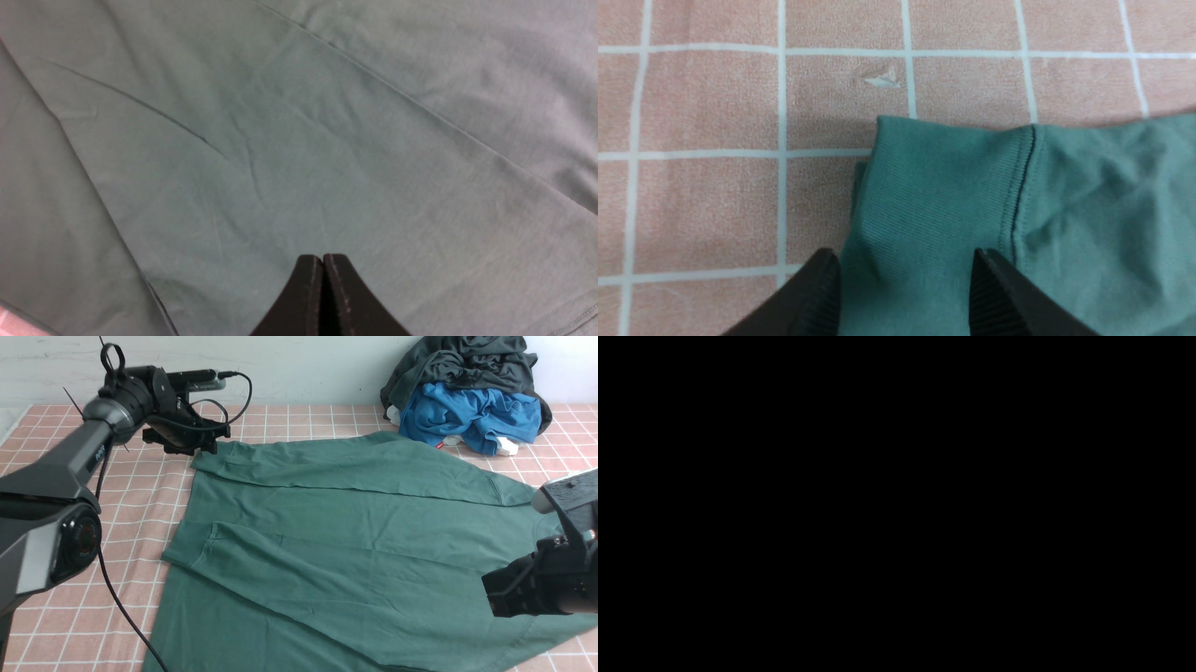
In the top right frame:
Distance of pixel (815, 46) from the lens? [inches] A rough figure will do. 6
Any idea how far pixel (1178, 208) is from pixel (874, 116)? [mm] 116
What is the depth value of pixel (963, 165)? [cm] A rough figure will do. 14
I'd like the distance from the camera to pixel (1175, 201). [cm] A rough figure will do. 16
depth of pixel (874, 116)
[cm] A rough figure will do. 15
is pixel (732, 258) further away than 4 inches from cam Yes.
